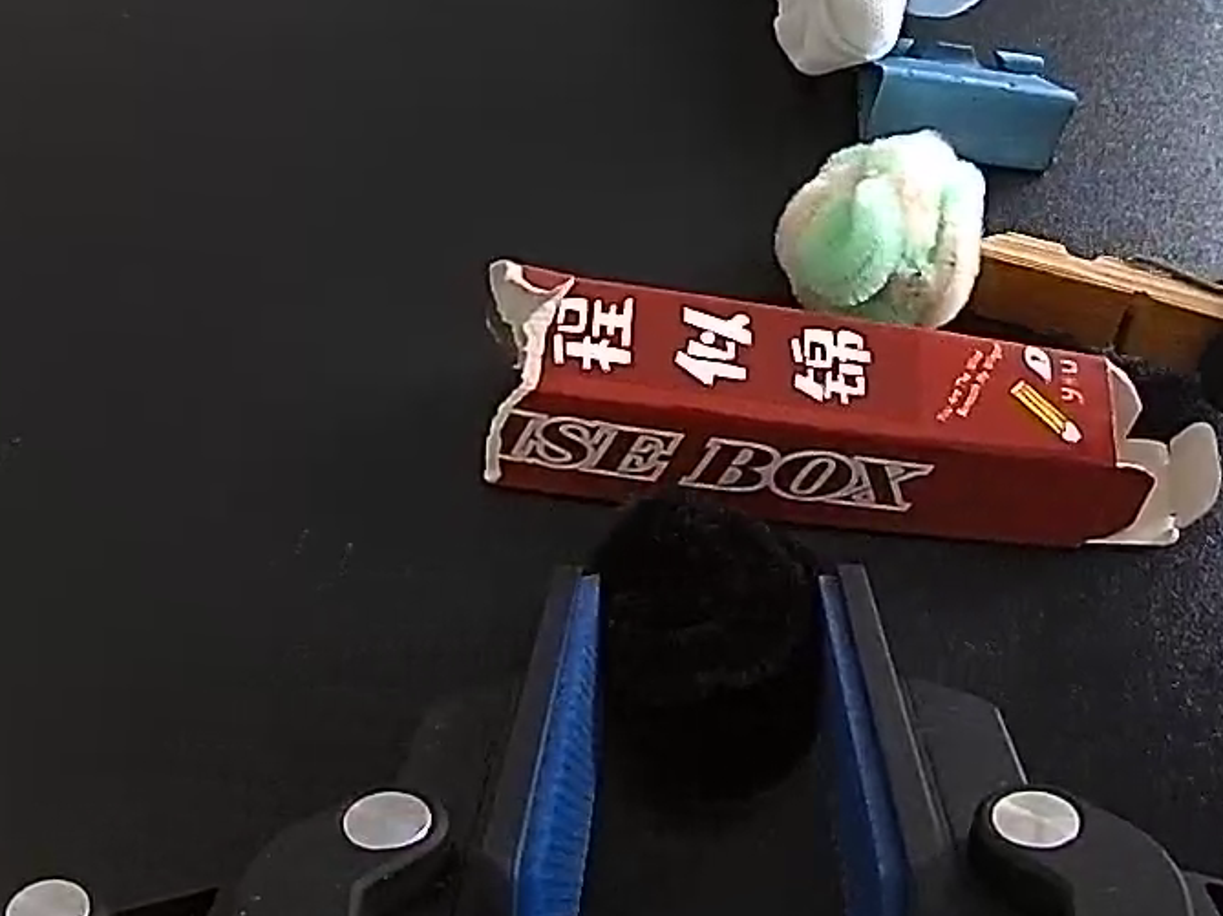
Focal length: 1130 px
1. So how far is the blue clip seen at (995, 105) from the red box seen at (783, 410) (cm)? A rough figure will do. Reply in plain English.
The estimated distance from the red box seen at (783, 410) to the blue clip seen at (995, 105) is 7 centimeters.
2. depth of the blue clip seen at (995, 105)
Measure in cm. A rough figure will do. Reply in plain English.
The blue clip seen at (995, 105) lies at roughly 16 centimeters from the camera.
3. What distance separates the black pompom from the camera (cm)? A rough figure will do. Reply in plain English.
The z-distance from the camera to the black pompom is 11 centimeters.
